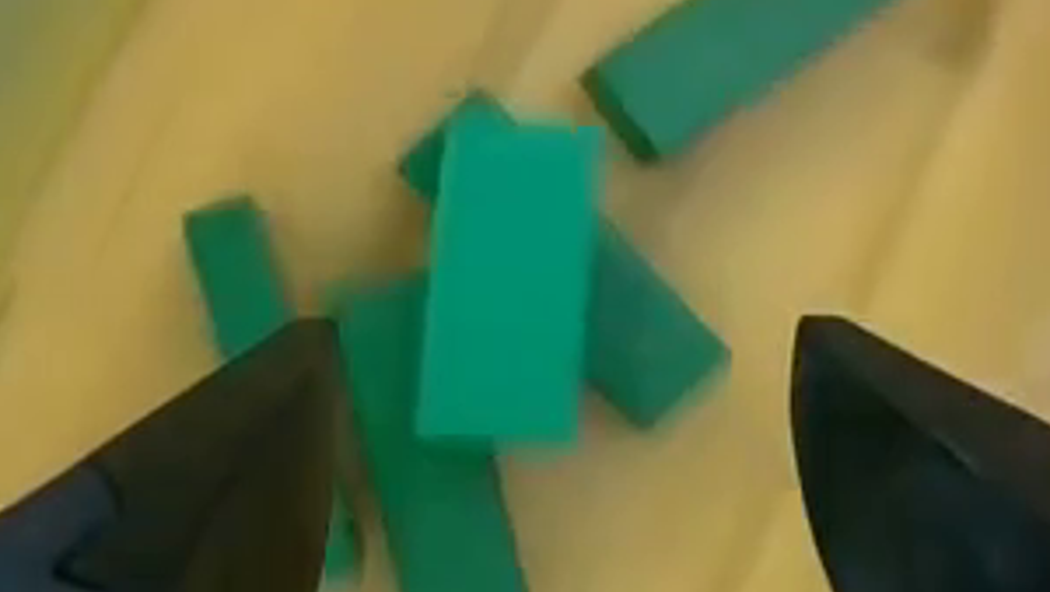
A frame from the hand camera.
The span of the stray green block at (516, 204) from edge to edge is 2.9 cm.
The span of the stray green block at (516, 204) along its longest direction is 5.8 cm.
The stray green block at (516, 204) appears at a camera distance of 21.0 cm.
